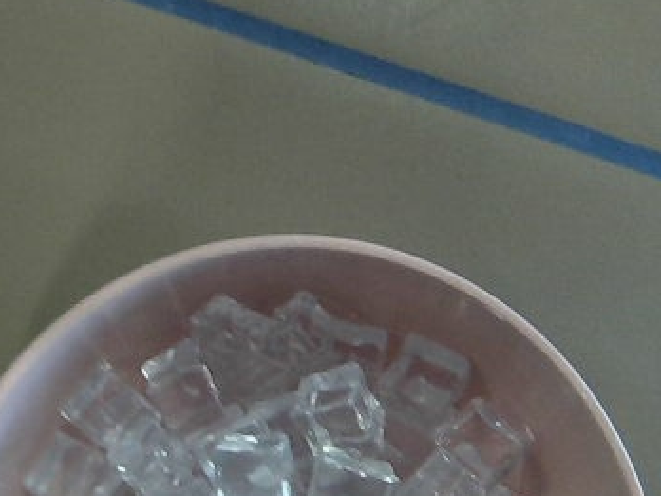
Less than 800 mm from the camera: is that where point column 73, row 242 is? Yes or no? Yes
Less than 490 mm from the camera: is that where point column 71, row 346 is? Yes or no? Yes
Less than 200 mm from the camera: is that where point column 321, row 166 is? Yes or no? No
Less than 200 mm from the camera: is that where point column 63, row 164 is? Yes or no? No
